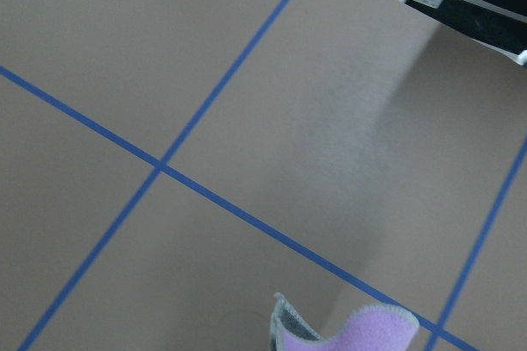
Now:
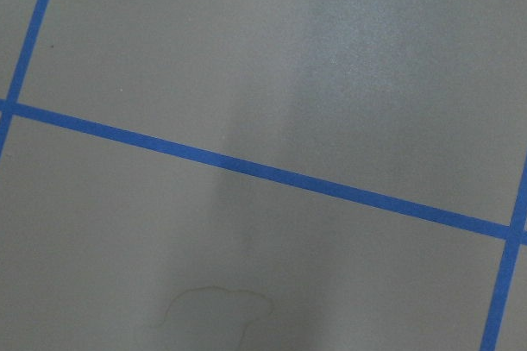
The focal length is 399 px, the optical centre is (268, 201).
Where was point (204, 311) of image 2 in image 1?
[238, 317]
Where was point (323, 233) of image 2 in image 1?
[322, 289]
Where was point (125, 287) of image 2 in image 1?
[193, 288]
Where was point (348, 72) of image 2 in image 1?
[359, 202]
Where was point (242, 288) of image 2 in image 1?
[265, 309]
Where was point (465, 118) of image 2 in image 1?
[416, 248]
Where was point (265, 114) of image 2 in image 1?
[306, 210]
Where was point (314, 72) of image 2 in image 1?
[340, 196]
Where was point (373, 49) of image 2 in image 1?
[376, 194]
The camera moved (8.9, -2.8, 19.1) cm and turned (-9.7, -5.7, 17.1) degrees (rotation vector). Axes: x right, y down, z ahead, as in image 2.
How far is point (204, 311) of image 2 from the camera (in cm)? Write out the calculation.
In image 1: (238, 317)
Lens distortion: small
Corrected for the turn = (238, 317) rotated by (9.7, 5.7, -17.1) degrees = (302, 245)
Disparity in x = 302 - 204 = 98 px
Pixels from centre = 302 - 268 = 34 px
Depth = (focal length * move right - pixels from centre * move ahead) / disparity = (399 * 8.9 - 34 * 19.1) / 98 = (3551.1 - 649.4) / 98 = 2901.7 / 98 = 29.6 cm
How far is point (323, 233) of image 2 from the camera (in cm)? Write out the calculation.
In image 1: (322, 289)
Lens distortion: small
Corrected for the turn = (322, 289) rotated by (9.7, 5.7, -17.1) degrees = (375, 197)
Disparity in x = 375 - 323 = 52 px
Pixels from centre = 375 - 268 = 107 px
Depth = (focal length * move right - pixels from centre * move ahead) / disparity = (399 * 8.9 - 107 * 19.1) / 52 = (3551.1 - 2043.7) / 52 = 1507.4 / 52 = 29.0 cm
